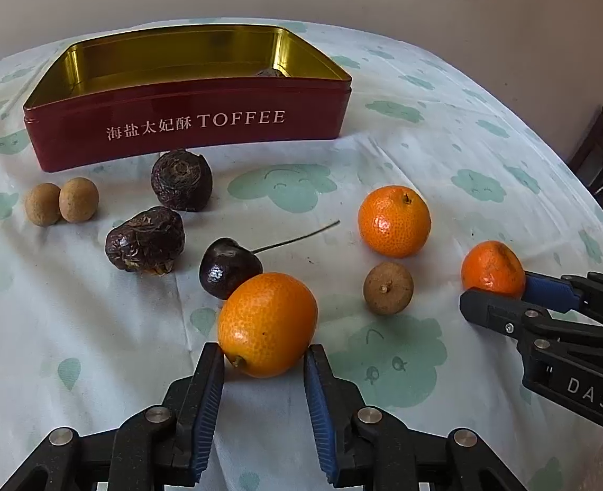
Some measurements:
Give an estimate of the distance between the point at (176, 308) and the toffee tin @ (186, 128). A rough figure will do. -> 5 inches
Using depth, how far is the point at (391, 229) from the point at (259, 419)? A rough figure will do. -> 4 inches
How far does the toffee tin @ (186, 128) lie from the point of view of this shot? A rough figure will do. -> 8 inches
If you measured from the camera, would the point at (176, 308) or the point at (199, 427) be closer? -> The point at (199, 427)
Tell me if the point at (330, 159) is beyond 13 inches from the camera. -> No
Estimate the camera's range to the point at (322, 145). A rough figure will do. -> 9 inches
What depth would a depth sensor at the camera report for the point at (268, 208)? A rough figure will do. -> 7 inches
